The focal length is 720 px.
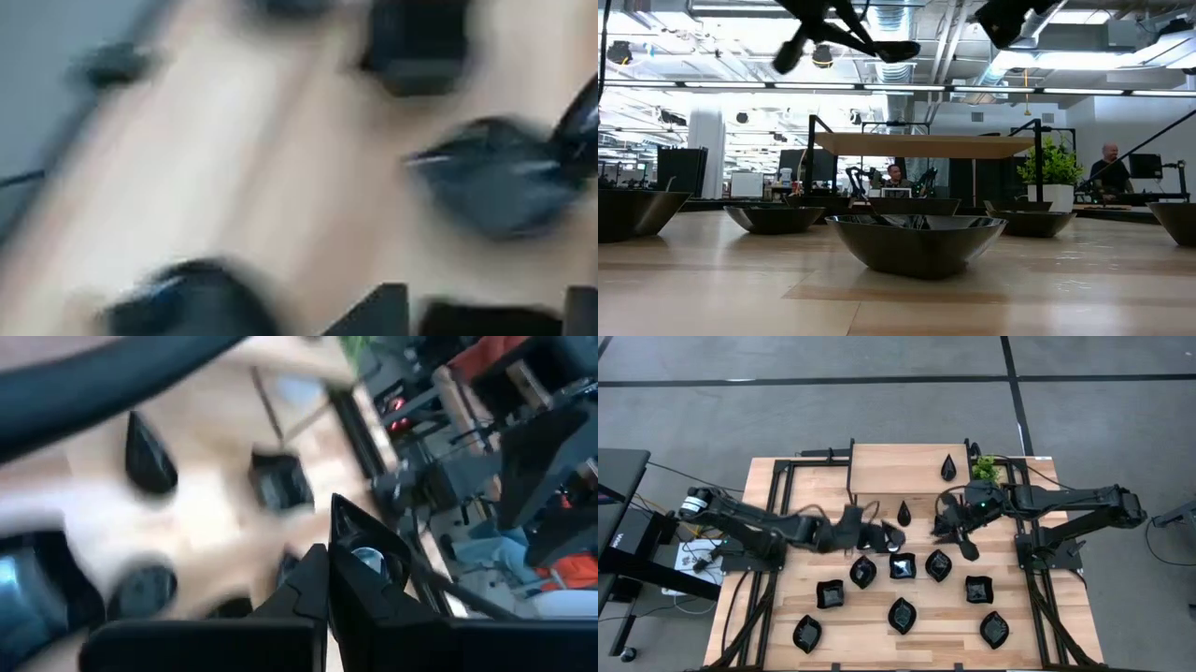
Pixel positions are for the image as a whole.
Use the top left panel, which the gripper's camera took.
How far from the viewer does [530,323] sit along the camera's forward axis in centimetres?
33.7

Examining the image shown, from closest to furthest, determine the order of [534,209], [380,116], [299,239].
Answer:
[534,209], [299,239], [380,116]

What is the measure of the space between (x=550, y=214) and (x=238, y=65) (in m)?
0.267

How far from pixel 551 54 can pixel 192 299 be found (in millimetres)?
292

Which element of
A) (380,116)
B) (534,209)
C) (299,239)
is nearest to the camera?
(534,209)

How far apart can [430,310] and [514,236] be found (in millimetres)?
79

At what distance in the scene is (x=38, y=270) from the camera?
47.0cm

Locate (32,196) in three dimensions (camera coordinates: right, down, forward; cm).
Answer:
(-17.3, 2.0, 50.9)

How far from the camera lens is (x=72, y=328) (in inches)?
17.16

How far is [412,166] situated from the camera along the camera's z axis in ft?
1.386

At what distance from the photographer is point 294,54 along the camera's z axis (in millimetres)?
548

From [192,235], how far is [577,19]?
0.311 meters

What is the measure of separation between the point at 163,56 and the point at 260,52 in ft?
0.255

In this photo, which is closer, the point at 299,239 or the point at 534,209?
the point at 534,209

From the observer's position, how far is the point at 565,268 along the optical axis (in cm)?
38.2

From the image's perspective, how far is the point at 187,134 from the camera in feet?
1.701

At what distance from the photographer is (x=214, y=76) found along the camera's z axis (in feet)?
1.813

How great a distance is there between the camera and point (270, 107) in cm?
51.7

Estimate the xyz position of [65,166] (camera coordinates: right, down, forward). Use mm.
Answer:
(-156, -1, 525)

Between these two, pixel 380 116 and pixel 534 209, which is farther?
pixel 380 116

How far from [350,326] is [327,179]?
37.6 cm

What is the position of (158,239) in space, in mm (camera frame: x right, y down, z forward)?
(-84, 44, 464)
